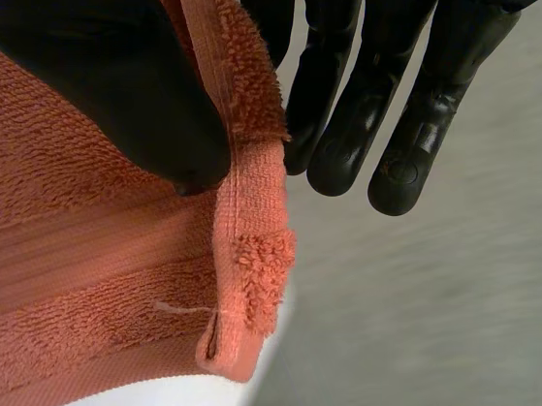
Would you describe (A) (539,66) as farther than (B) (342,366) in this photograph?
No

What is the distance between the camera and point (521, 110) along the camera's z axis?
505 millimetres

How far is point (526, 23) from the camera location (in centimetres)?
47.6

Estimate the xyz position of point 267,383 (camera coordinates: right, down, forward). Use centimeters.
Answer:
(-0.8, 36.8, 77.6)

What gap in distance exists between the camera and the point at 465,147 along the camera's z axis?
0.539 metres

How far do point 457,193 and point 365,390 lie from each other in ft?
1.342

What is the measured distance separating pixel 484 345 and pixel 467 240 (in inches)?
7.33

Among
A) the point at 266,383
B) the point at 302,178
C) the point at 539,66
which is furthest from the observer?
the point at 266,383

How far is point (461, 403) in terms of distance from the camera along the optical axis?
2.155 feet

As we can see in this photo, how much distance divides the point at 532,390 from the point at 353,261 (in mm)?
357

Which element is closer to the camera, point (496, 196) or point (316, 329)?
point (496, 196)

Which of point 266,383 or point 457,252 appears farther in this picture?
point 266,383

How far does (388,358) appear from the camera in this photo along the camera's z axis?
0.674 m

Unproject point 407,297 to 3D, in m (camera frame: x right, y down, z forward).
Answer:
(0.228, 0.158, 0.631)

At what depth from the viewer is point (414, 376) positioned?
26.34 inches

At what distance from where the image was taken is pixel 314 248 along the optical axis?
2.151 ft

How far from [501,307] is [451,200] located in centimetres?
19.3

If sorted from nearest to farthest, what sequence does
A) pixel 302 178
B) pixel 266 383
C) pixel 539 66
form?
pixel 539 66 → pixel 302 178 → pixel 266 383

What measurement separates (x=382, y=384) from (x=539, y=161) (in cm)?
46.0

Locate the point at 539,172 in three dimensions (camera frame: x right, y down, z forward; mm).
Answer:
(372, -42, 519)

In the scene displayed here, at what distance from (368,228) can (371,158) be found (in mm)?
114

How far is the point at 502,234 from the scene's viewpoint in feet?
1.826

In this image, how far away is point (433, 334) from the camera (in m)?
0.635
